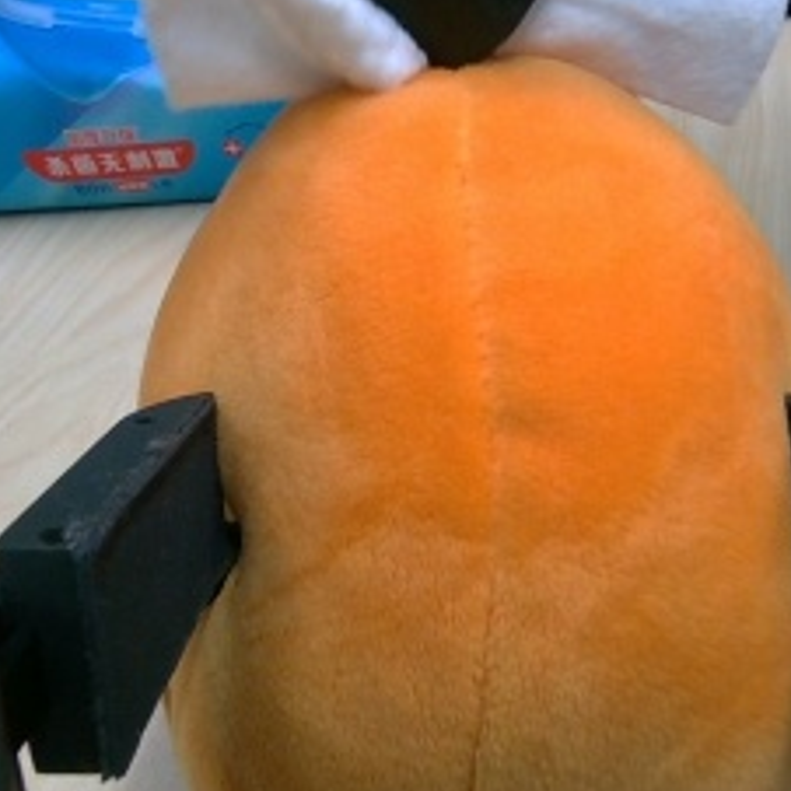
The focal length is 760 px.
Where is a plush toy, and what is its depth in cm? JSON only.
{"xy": [481, 320], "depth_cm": 7.6}
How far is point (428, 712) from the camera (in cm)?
7.2
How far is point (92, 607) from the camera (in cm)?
6.0
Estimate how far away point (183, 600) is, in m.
0.076
